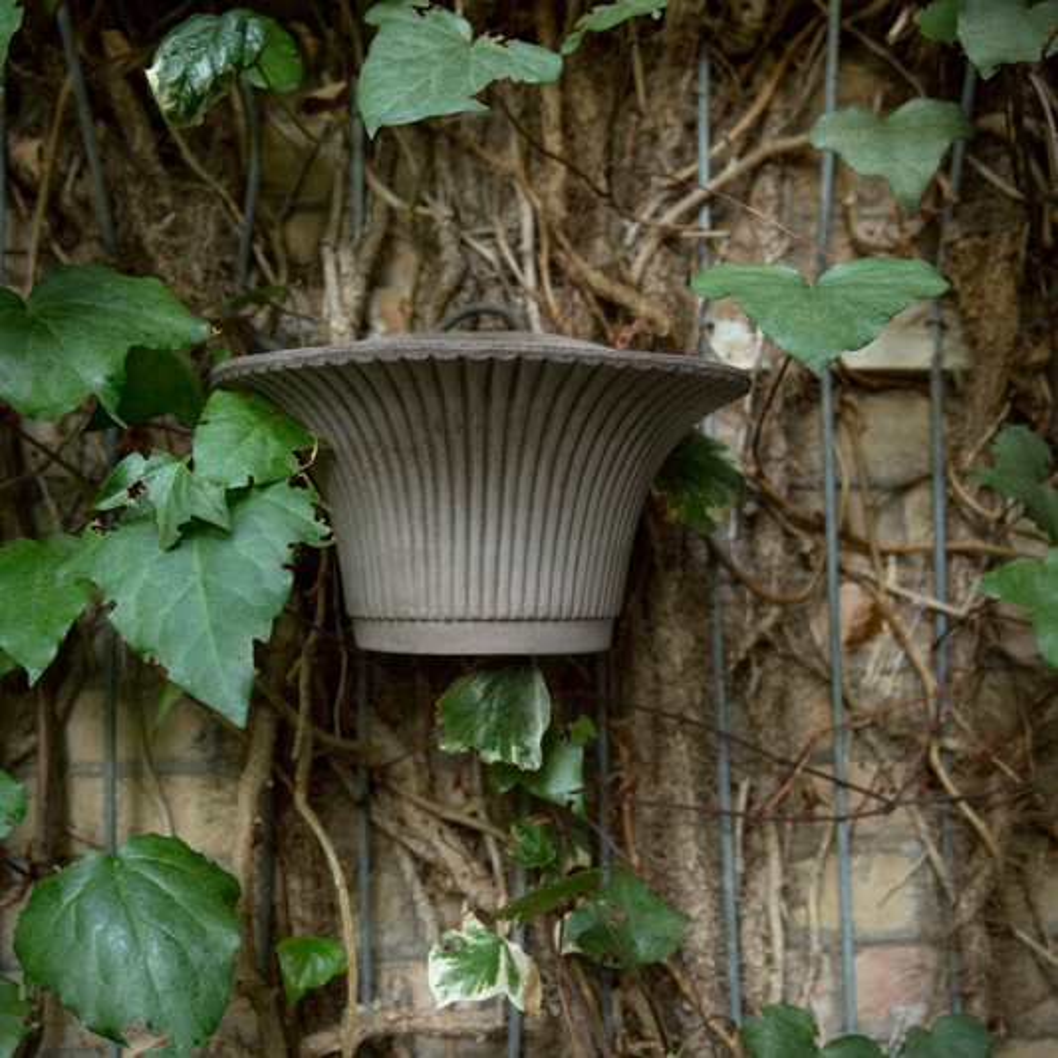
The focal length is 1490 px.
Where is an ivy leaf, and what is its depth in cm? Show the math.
Pixel: (203, 588)
Edges: (126, 642), (314, 515)
Size in the image = √((314 − 126)² + (642 − 515)²) = 227 px
Actual size ≈ 11.1 cm
Distance from the camera = focal length × actual size ÷ size in the image = 1490 × 11.1 ÷ 227 = 72.9 cm
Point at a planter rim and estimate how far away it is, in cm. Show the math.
Pixel: (475, 352)
Edges: (221, 364), (745, 372)
Size in the image = √((745 − 221)² + (372 − 364)²) = 524 px
Actual size ≈ 24.9 cm
Distance from the camera = focal length × actual size ÷ size in the image = 1490 × 24.9 ÷ 524 = 70.8 cm
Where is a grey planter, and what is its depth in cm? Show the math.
Pixel: (485, 477)
Edges: (215, 382), (743, 394)
Size in the image = √((743 − 215)² + (394 − 382)²) = 528 px
Actual size ≈ 27.5 cm
Distance from the camera = focal length × actual size ÷ size in the image = 1490 × 27.5 ÷ 528 = 77.6 cm
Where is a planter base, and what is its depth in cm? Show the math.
Pixel: (483, 636)
Edges: (354, 634), (612, 636)
Size in the image = √((612 − 354)² + (636 − 634)²) = 258 px
Actual size ≈ 13.6 cm
Distance from the camera = focal length × actual size ÷ size in the image = 1490 × 13.6 ÷ 258 = 78.5 cm
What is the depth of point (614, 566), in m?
0.819
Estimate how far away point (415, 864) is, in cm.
91.7
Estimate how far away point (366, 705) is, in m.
0.912
